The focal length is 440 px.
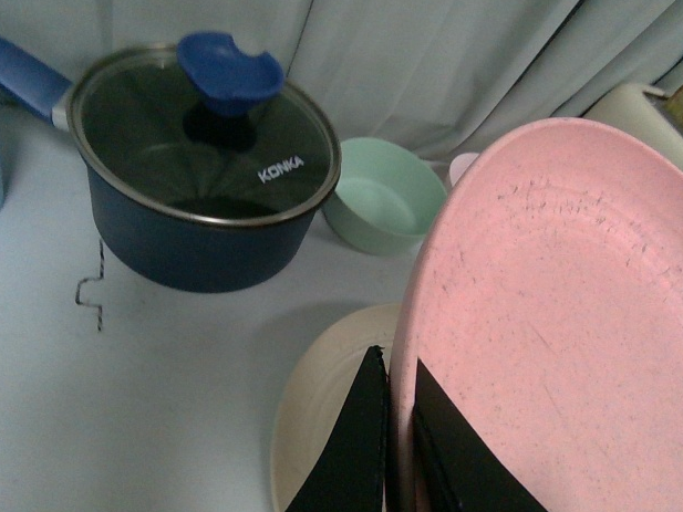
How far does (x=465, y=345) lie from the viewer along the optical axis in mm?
125

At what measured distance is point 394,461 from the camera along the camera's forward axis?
7.7 cm

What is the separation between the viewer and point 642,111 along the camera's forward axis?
1.376 ft

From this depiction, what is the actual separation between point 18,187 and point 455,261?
0.32 meters

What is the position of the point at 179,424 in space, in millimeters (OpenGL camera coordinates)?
(-95, -99, -258)

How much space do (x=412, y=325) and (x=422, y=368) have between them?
1.1cm

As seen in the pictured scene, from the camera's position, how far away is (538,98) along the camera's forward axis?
43.2 centimetres

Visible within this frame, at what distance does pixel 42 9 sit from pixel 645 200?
0.36 m

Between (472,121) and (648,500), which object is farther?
(472,121)

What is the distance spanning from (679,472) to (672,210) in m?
0.10

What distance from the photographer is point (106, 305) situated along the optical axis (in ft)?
0.94

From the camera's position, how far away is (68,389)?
0.817 feet

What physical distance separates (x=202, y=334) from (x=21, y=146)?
0.20m

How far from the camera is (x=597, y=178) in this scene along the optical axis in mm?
170

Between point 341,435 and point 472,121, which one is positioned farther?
point 472,121

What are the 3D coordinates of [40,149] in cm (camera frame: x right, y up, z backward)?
(-23.0, 8.1, -33.5)

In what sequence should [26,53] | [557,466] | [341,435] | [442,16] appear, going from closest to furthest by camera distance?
[341,435] < [557,466] < [26,53] < [442,16]

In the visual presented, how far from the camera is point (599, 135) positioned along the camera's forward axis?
158 mm

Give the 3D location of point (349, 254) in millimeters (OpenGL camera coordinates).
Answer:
(7, 1, -385)

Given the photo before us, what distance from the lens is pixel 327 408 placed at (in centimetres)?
28.1

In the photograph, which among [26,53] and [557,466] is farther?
[26,53]

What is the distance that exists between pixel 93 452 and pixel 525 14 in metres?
0.44

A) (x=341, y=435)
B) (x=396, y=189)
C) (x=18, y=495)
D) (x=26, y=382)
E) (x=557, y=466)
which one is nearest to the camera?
(x=341, y=435)
